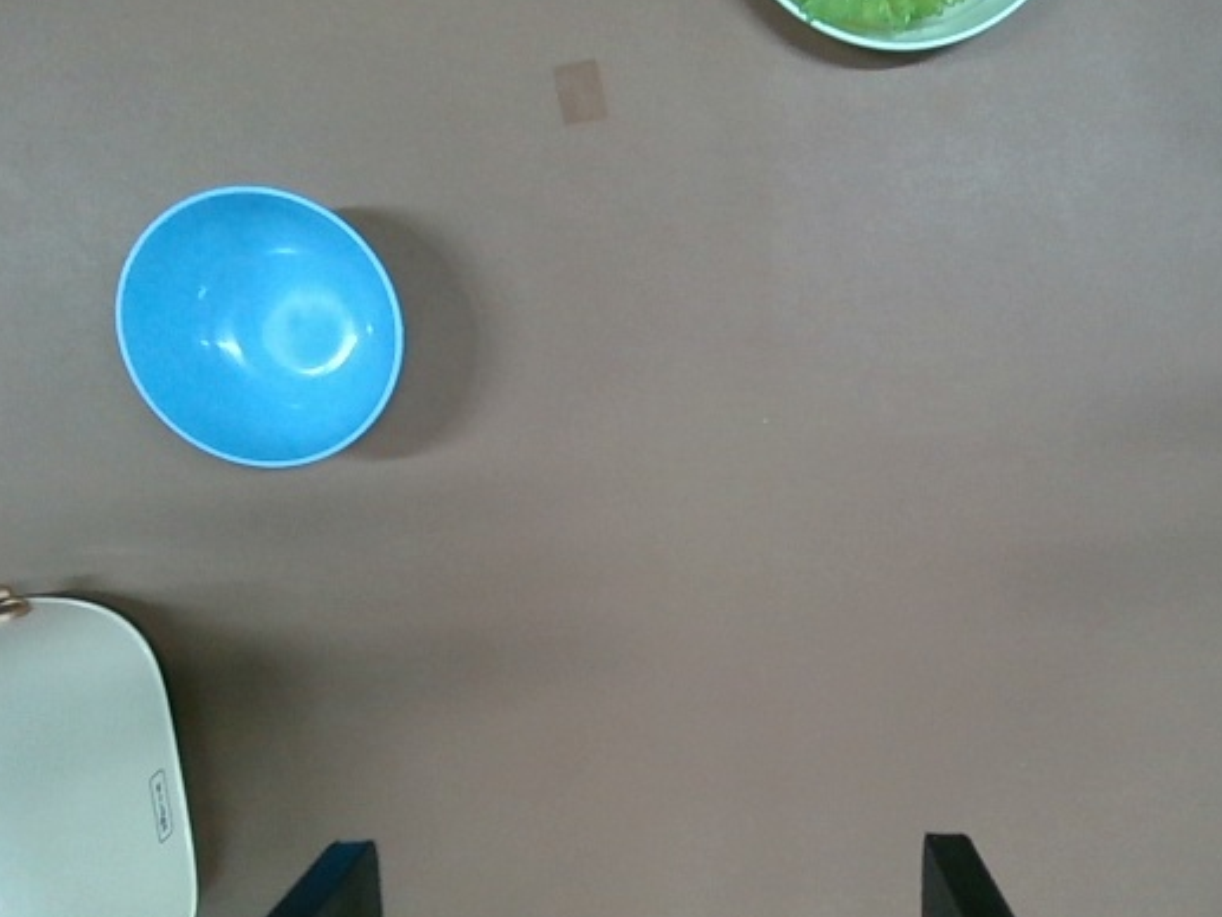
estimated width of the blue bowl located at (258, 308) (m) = 0.135
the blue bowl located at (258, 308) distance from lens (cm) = 48.1
